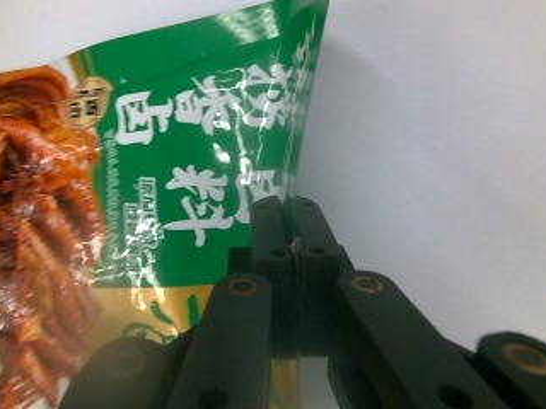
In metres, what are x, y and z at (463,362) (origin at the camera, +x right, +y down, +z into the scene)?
(0.027, 0.022, 0.054)

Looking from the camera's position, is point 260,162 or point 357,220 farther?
point 357,220

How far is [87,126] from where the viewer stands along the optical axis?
0.151m

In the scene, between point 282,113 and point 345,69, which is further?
point 345,69

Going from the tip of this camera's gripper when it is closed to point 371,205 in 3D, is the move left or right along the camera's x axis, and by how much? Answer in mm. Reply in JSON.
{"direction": "right", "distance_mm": 35}

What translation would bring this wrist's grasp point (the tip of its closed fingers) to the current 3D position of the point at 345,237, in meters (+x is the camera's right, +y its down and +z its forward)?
(0.025, 0.006, 0.027)

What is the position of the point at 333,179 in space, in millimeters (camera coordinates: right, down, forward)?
(23, -9, 143)

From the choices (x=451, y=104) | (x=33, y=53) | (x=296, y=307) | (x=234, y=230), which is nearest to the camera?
(x=296, y=307)

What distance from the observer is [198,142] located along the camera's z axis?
14.0 centimetres

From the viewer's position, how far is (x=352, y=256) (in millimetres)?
139

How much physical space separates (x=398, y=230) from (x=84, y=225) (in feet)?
0.402

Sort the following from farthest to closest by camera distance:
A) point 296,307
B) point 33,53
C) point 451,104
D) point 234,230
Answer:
point 33,53 > point 451,104 > point 234,230 > point 296,307

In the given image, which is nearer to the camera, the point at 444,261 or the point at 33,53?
the point at 444,261

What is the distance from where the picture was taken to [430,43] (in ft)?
0.464

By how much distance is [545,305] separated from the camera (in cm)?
12.7

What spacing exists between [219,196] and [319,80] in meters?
0.063

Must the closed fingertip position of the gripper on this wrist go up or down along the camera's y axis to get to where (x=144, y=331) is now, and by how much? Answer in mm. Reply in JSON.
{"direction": "down", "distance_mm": 39}

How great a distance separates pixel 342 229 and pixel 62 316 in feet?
0.386

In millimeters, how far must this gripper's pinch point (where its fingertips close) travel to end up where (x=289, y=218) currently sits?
10

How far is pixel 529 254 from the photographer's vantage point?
0.129 m

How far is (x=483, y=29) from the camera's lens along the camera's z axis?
5.45 inches

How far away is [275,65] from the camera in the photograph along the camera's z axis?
0.121 m

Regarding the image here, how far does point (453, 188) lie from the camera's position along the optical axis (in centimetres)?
13.6

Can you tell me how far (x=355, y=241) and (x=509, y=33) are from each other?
0.092m

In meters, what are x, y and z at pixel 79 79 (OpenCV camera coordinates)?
(-0.085, -0.055, 0.156)

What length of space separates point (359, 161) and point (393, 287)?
0.077m
